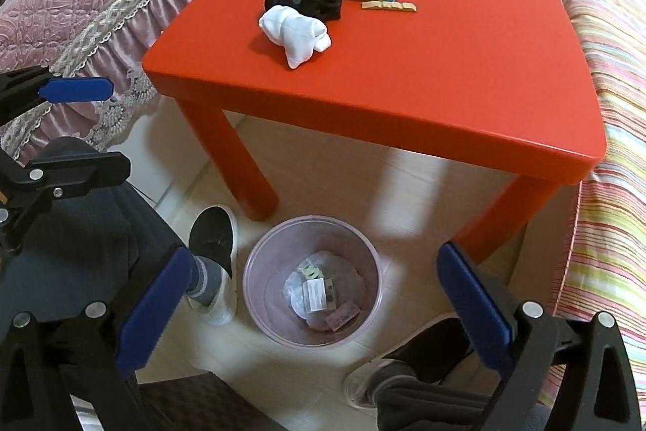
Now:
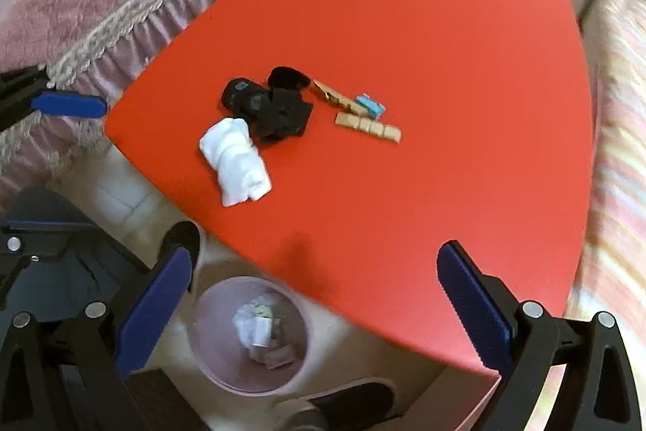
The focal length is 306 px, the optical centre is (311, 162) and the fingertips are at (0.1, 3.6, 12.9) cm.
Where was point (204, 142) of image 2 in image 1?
[263, 20]
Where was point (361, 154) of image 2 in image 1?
[391, 23]
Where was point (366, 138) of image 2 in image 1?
[391, 12]
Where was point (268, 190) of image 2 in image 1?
[329, 44]
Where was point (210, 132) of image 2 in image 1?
[266, 14]
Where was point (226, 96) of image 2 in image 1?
[269, 0]
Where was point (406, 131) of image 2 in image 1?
[419, 5]
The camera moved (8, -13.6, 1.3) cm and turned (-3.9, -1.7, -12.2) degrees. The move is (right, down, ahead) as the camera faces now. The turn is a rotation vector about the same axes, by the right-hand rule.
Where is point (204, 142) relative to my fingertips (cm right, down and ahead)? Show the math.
Same point in image 1: (263, 20)
Lens distortion: too large to triangulate
Estimated depth ≈ 23.4 cm
Right of the camera ≈ -8.6 cm
Down from the camera ≈ -1.6 cm
From the fingertips = (right, down, depth) - fingertips = (-8.6, -1.6, 23.4) - (0.1, 3.6, 12.9) = (-8.7, -5.2, 10.5) cm
Between the fingers? no
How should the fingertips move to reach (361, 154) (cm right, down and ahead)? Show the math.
Same point in image 1: (391, 23)
Lens distortion: too large to triangulate
Estimated depth ≈ 26.0 cm
Right of the camera = (x - centre x) × depth / focal length = (361 - 311) × 26.0 / 306 = 4.2 cm
Down from the camera = (y - centre y) × depth / focal length = (154 - 162) × 26.0 / 306 = -0.7 cm
From the fingertips = (right, down, depth) - fingertips = (4.2, -0.7, 26.0) - (0.1, 3.6, 12.9) = (4.1, -4.3, 13.1) cm
Between the fingers? no
